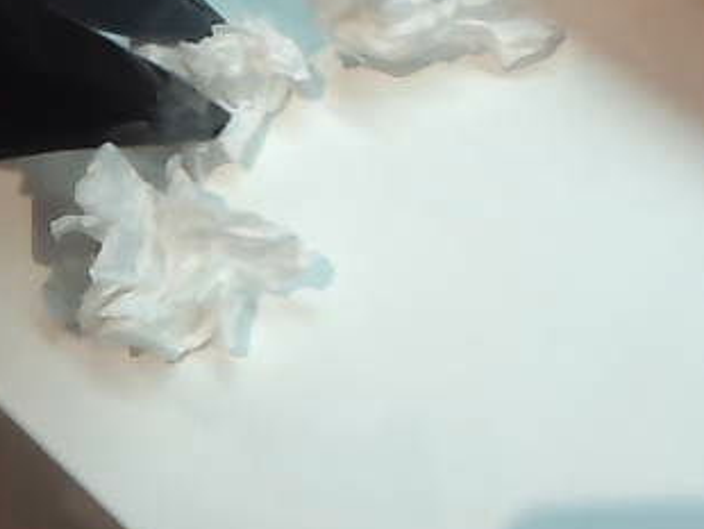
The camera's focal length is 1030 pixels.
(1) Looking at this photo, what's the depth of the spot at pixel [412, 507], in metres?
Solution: 0.227
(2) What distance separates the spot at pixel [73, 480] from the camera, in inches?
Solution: 10.3
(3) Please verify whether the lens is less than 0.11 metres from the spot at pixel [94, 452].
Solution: No.
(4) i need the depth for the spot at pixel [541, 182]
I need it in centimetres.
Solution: 24.7
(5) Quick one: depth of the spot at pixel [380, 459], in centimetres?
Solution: 23.4
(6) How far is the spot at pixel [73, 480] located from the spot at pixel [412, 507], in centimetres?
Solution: 8.9
